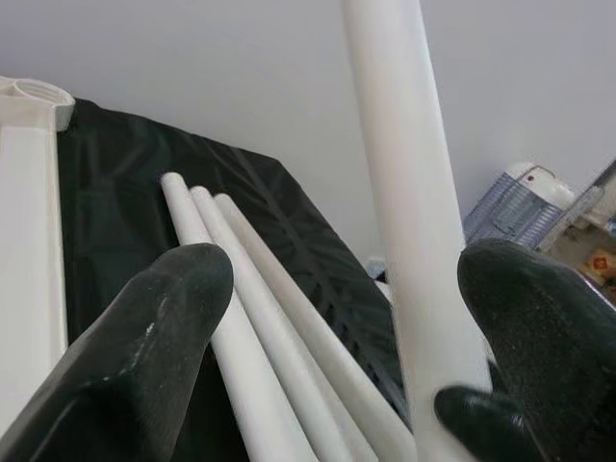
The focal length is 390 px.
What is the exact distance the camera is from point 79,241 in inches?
12.53

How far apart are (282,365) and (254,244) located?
15.7 cm

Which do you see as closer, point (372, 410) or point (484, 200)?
point (372, 410)

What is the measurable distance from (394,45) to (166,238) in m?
0.28

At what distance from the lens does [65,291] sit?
0.27 metres

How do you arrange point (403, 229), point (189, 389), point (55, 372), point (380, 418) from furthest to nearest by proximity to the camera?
point (380, 418) → point (403, 229) → point (189, 389) → point (55, 372)

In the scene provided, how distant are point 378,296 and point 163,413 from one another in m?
0.45

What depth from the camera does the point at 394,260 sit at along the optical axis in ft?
0.62

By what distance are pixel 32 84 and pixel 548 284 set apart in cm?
52.6

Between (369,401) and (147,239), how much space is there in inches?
9.50

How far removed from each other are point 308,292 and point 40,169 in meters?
0.28

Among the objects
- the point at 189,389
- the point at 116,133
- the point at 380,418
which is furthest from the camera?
the point at 116,133

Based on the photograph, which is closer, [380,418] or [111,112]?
[380,418]

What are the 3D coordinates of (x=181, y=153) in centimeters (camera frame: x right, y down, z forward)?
(-18.4, -10.9, 54.6)

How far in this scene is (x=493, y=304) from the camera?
0.283 ft

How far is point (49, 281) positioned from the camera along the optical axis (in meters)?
0.25

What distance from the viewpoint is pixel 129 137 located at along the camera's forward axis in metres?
0.51

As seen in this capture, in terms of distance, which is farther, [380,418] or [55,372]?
[380,418]

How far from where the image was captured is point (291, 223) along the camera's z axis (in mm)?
542

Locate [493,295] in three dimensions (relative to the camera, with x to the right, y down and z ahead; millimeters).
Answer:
(40, 14, 86)

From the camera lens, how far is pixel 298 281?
432mm

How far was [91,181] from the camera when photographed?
391 millimetres

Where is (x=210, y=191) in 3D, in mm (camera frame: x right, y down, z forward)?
(-130, -51, 496)
